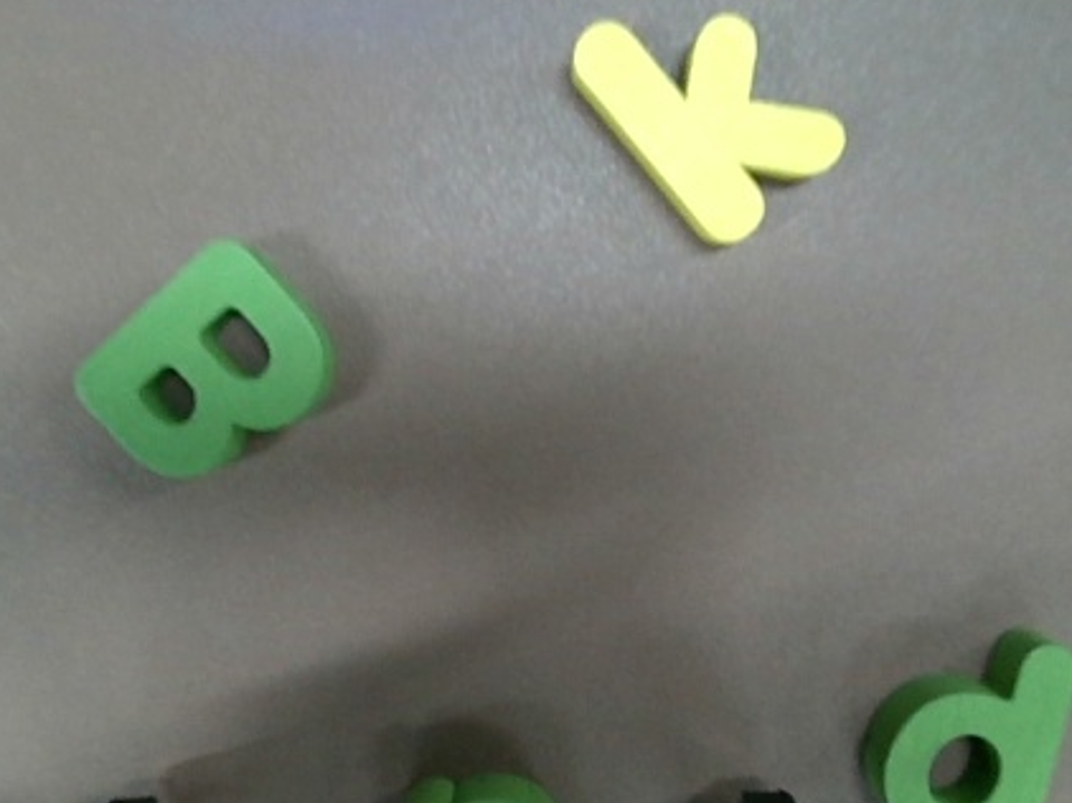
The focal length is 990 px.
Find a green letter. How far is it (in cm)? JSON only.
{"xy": [171, 336], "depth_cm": 13.1}
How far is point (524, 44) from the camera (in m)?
0.132
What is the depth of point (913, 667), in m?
0.145
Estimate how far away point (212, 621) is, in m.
0.144
